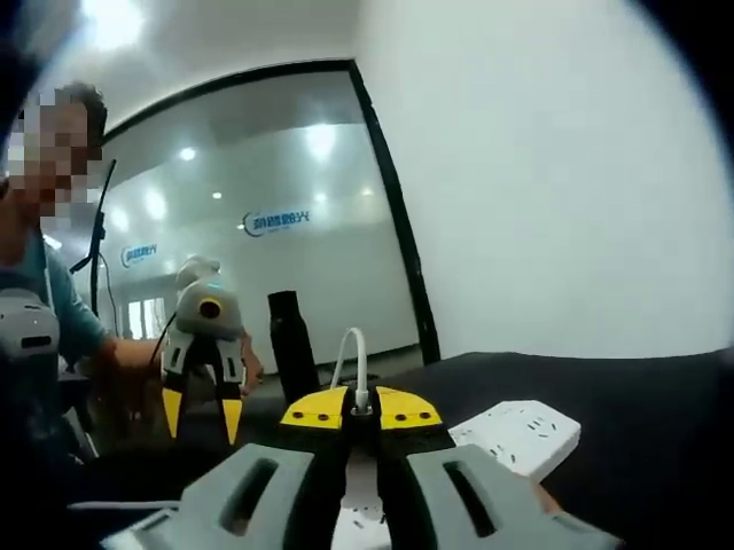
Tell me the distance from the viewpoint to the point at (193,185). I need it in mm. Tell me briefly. Close to 777 mm.
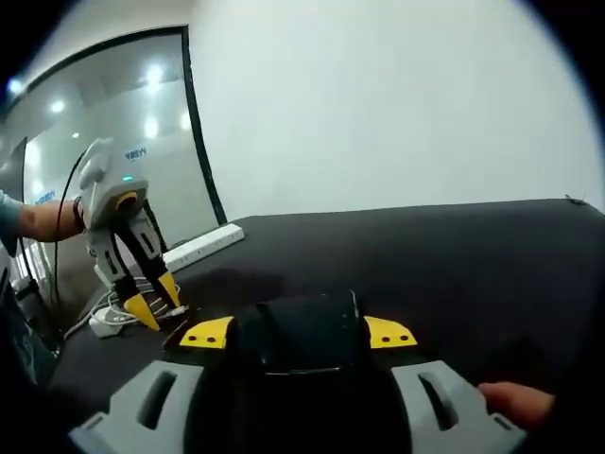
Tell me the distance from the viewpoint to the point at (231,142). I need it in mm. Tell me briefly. Close to 751 mm.
